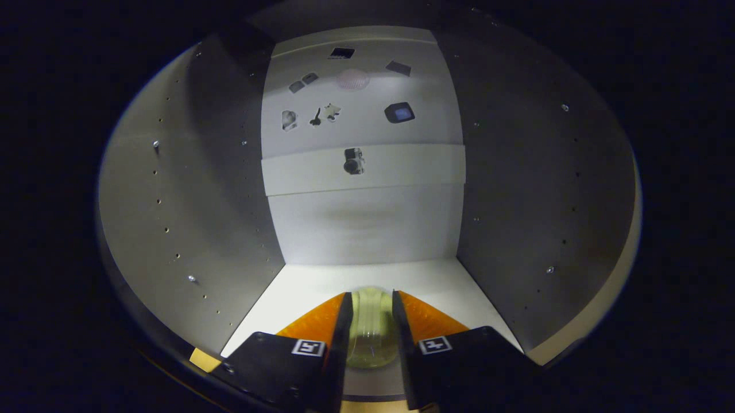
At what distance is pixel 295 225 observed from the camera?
319 mm

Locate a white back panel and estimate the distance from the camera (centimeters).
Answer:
(362, 223), 32.0 centimeters

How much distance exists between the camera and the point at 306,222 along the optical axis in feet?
1.044

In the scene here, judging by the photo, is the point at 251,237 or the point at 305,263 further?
the point at 305,263

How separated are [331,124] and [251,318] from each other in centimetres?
36.6

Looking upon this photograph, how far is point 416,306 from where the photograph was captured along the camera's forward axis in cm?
11.5

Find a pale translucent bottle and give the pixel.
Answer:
(372, 332)

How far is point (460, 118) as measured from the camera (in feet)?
0.860

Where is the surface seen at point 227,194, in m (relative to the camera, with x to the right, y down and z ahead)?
(-0.198, -0.031, 0.200)

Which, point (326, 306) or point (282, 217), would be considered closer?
point (326, 306)

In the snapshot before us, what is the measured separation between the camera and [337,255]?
1.107 feet

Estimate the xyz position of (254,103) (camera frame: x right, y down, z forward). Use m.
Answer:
(-0.209, -0.225, 0.226)

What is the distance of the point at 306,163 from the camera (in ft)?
0.935

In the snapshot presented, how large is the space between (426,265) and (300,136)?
1.125 ft

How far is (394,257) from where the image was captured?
0.341 meters

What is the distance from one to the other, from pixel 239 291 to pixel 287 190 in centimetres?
20.4

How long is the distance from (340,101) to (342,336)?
340 mm

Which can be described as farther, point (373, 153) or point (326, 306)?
point (373, 153)

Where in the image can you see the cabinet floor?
(298, 287)

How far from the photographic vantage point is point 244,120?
214mm
